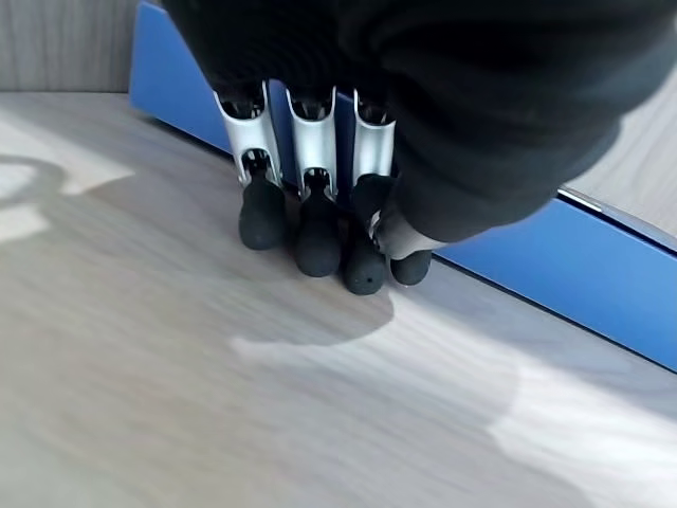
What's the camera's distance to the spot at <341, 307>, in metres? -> 0.109 metres.
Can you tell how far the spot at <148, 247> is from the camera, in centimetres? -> 9.9 centimetres.
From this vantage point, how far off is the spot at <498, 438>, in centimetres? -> 9.0 centimetres.
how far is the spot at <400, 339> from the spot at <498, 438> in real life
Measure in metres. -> 0.038 metres.
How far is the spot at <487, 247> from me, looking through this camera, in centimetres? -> 14.7 centimetres.
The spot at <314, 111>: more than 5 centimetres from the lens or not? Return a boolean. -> True
